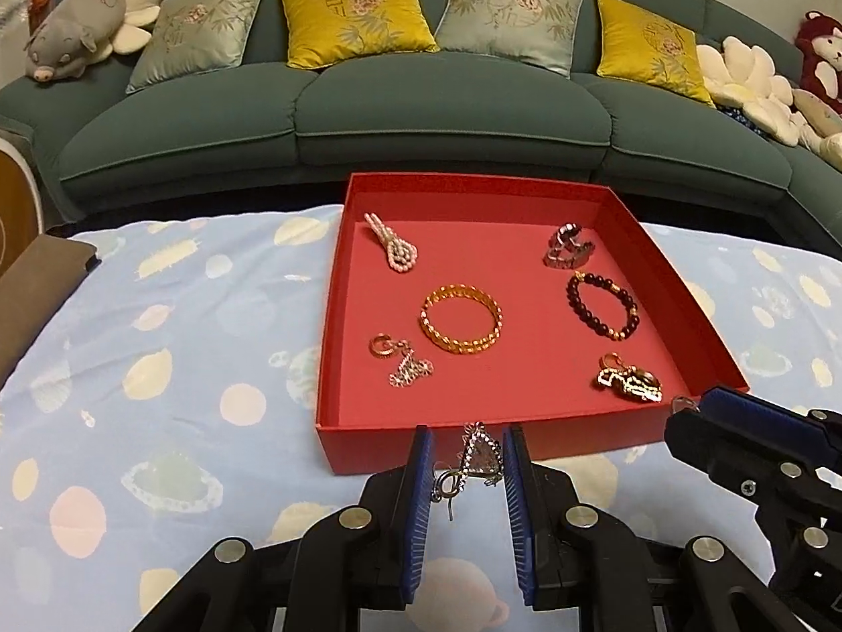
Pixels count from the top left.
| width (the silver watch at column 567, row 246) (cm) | 4 |
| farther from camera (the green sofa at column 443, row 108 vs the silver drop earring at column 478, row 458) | green sofa |
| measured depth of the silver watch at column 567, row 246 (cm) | 36 |
